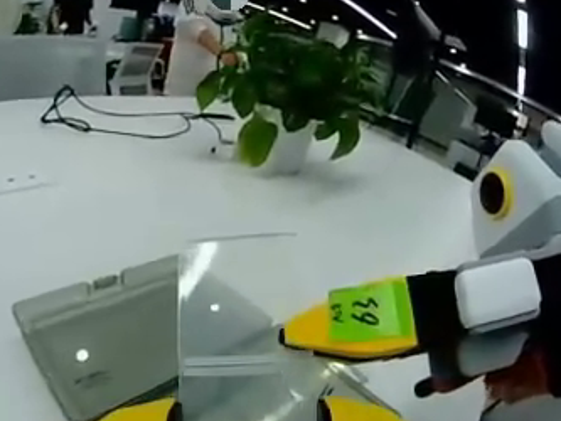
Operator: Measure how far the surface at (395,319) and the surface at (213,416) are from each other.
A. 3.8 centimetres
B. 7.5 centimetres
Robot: B.
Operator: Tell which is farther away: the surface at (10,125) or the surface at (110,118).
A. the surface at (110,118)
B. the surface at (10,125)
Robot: A.
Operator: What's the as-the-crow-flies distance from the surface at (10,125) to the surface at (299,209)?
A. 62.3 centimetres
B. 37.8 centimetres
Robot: A.
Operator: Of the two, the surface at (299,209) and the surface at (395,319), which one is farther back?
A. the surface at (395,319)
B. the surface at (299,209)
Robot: B.
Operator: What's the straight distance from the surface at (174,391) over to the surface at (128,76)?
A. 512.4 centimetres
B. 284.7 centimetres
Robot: B.
